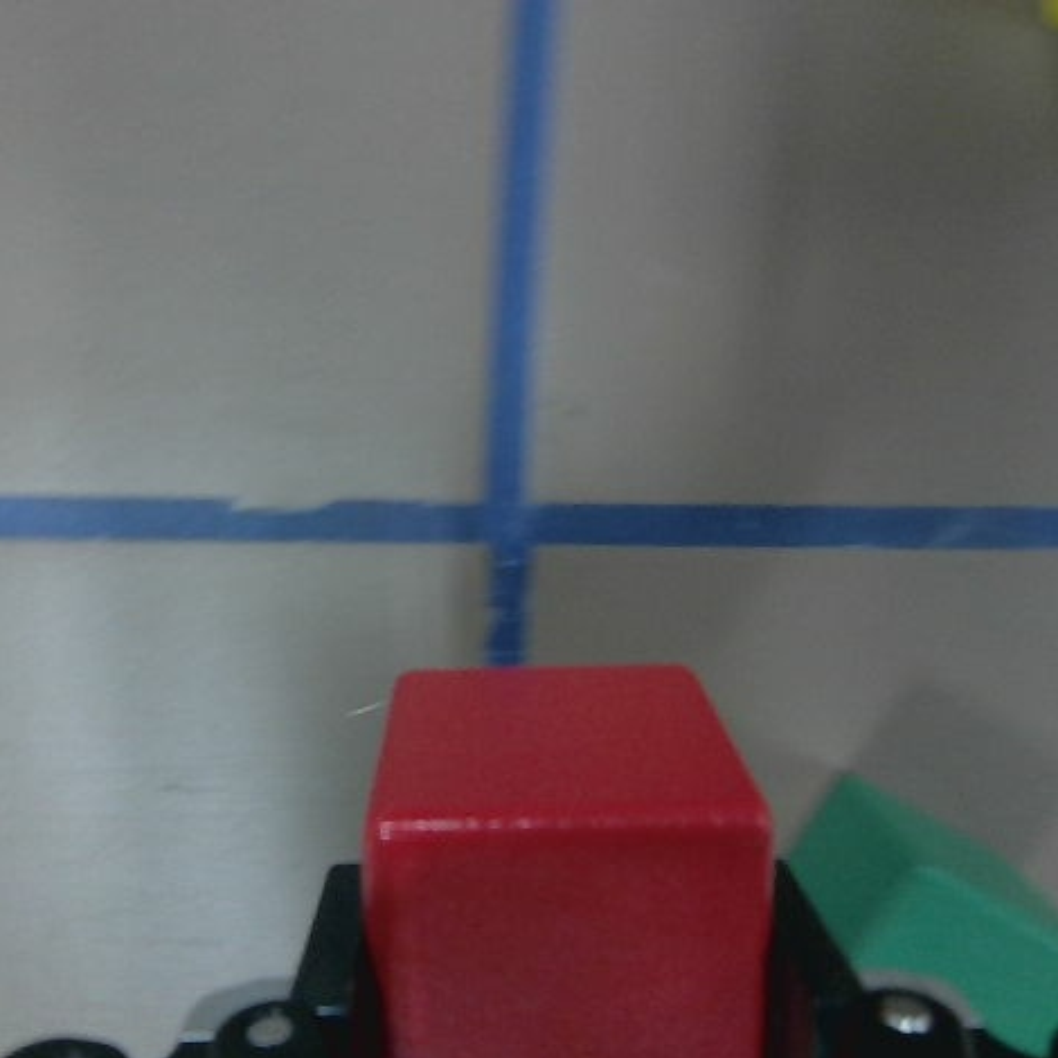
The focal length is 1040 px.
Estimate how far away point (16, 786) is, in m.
0.25
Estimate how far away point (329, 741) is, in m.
0.25
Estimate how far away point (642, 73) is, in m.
0.22
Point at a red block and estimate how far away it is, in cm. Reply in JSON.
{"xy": [568, 827], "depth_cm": 12.6}
